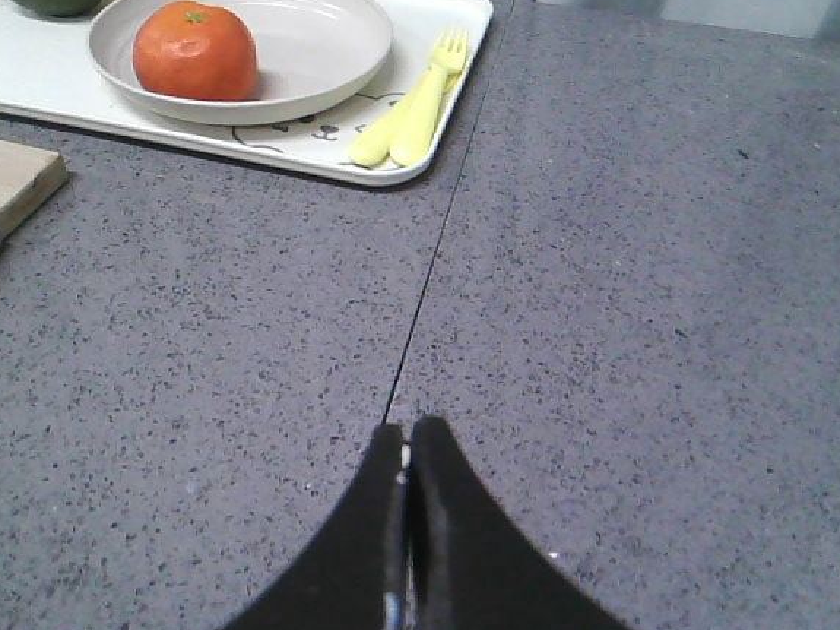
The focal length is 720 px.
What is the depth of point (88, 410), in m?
0.297
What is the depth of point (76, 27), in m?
0.530
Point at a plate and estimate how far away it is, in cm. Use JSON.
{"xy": [320, 34], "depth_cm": 54.3}
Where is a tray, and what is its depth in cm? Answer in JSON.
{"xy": [12, 62], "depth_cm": 49.1}
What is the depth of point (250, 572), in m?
0.252
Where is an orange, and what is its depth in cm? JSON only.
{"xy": [195, 48], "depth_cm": 41.2}
